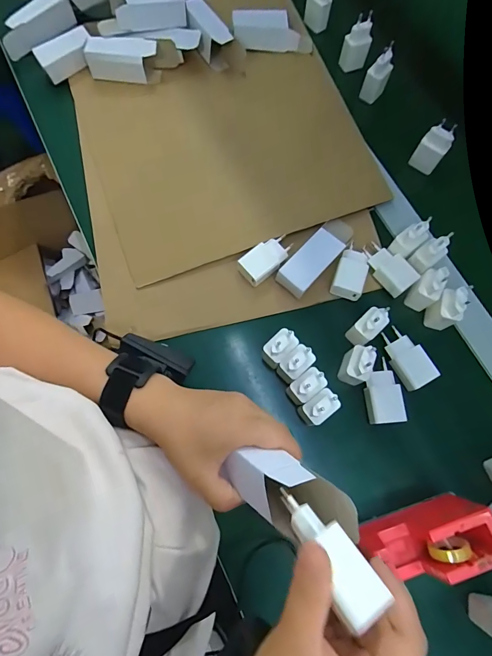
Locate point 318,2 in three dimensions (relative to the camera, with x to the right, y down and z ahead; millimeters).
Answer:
(123, -553, 602)

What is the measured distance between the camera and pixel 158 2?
1.729ft

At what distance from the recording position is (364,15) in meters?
0.550

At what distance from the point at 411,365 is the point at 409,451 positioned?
0.110 m

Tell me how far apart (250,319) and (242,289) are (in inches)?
1.62

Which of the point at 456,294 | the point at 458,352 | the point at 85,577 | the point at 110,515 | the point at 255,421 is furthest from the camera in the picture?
the point at 458,352

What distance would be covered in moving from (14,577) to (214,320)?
33.8cm

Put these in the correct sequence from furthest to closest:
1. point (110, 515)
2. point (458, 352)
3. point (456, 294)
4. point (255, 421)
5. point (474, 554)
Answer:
1. point (458, 352)
2. point (456, 294)
3. point (474, 554)
4. point (255, 421)
5. point (110, 515)

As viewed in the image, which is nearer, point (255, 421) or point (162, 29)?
point (255, 421)

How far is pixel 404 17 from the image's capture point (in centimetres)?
53.6

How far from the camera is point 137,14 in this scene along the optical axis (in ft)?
1.735

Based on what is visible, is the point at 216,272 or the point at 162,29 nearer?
the point at 216,272

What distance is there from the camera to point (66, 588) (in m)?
0.168

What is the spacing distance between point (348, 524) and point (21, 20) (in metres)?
0.833

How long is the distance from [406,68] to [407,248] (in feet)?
1.047

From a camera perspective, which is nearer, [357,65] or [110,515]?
[110,515]

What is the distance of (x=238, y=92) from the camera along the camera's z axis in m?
0.570

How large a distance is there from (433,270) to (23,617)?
1.603ft

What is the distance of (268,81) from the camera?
569 mm

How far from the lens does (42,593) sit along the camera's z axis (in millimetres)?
158

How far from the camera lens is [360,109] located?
636mm

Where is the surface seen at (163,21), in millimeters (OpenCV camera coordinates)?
(-127, -473, 546)

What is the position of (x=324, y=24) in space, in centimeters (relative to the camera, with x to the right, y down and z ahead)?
(13.9, -53.8, 62.8)
